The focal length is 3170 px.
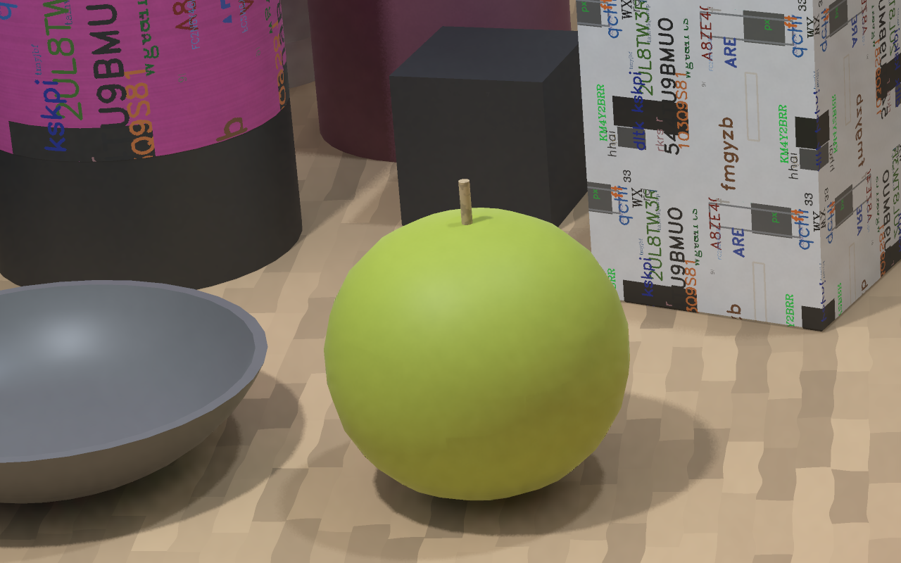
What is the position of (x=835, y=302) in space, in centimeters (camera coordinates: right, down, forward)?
(9.8, 0.5, 80.7)

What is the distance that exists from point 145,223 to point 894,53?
0.204 metres

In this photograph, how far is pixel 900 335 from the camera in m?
0.798

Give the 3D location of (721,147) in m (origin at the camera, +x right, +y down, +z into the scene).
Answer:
(0.068, -0.034, 0.798)

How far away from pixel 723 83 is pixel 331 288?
130mm

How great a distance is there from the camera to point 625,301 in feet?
2.725

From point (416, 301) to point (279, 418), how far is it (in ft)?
0.309

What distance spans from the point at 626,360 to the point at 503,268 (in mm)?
39

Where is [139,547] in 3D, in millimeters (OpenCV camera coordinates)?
(-71, 60, 720)

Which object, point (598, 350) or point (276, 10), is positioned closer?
point (598, 350)

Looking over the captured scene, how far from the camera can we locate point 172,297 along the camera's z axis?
79.8 centimetres

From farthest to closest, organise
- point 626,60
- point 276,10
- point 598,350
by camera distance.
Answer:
point 276,10 → point 626,60 → point 598,350

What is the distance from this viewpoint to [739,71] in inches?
30.99

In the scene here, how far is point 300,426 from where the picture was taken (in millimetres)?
774

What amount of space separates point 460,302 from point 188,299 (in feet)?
0.398

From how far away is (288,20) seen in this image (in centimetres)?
100.8

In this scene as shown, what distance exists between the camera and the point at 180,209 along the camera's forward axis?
852 mm

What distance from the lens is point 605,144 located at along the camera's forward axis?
81.5 centimetres

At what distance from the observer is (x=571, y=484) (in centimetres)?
73.3

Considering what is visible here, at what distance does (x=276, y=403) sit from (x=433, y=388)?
0.336ft

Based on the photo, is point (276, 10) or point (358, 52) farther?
point (358, 52)

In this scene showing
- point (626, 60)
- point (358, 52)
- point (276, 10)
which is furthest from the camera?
point (358, 52)

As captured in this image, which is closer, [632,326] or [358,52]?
[632,326]
